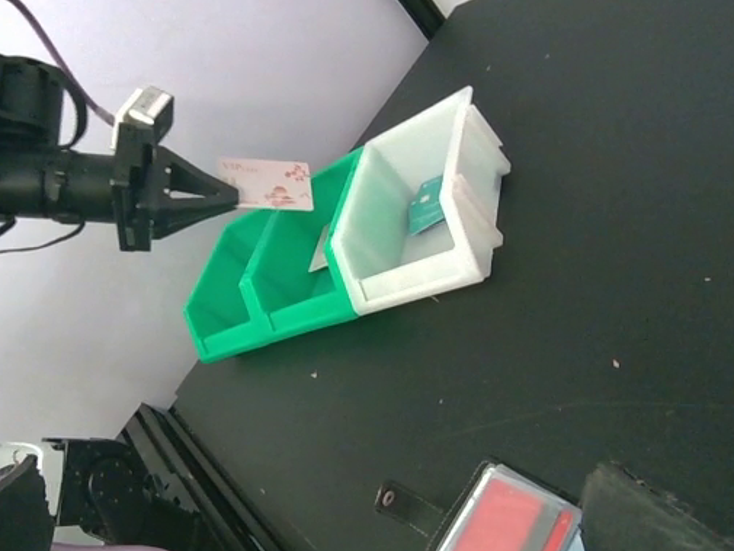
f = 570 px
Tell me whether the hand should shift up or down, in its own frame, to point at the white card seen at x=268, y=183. down
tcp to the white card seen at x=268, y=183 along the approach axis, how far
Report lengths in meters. 0.43
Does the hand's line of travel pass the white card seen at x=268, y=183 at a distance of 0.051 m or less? No.
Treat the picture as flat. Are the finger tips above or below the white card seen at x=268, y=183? Below.
